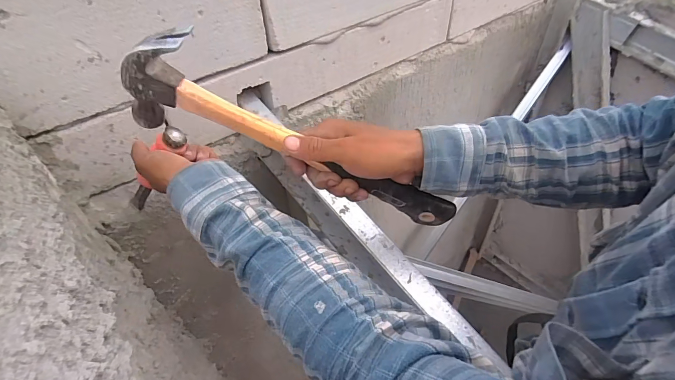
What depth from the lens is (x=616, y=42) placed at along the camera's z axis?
885 millimetres

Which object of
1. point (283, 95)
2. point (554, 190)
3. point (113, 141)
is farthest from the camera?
point (283, 95)

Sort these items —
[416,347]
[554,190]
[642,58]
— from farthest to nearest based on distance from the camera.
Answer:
1. [642,58]
2. [554,190]
3. [416,347]

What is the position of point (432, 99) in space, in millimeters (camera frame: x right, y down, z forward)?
(225, -215, 817)

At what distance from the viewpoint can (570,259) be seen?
1.46m

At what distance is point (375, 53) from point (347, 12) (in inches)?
4.51

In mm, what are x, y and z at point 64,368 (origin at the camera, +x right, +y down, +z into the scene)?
(-142, 93, 179)

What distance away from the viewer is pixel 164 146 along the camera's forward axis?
0.38 metres

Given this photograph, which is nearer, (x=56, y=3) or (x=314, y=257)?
(x=314, y=257)

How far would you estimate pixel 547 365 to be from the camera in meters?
0.21

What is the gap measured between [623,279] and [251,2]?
49.8 cm

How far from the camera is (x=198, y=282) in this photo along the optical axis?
25.64 inches

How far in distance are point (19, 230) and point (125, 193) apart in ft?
0.92

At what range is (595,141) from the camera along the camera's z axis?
310mm

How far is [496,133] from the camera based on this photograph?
0.32 metres

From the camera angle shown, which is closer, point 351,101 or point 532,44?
point 351,101

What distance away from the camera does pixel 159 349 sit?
1.308 ft

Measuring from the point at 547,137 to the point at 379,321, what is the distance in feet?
0.75

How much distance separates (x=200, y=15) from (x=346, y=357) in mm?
423

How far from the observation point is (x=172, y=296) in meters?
0.62

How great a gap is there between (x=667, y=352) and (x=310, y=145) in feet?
0.88

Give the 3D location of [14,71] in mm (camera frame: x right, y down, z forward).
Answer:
(-331, -121, 353)

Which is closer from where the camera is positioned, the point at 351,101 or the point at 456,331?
the point at 456,331
